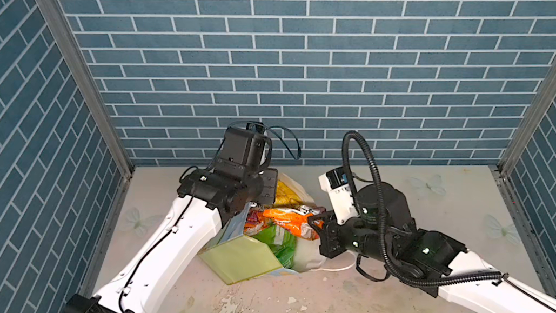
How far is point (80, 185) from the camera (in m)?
1.03
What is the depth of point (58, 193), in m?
0.94
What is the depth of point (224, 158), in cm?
61.9
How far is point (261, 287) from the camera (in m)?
0.98
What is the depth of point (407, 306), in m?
0.95
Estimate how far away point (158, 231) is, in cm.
51.7
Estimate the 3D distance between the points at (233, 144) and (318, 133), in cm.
60.8
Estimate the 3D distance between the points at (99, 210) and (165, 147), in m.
0.26
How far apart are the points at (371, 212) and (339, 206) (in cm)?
10.7
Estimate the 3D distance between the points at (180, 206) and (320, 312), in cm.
51.3
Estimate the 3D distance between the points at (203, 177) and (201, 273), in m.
0.49
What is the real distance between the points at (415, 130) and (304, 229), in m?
0.59
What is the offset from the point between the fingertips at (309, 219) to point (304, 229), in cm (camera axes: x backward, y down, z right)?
-0.2, 1.9, -0.9
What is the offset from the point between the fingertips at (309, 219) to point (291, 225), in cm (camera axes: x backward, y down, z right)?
0.4, 1.1, -3.4
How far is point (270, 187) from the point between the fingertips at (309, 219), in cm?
9.6
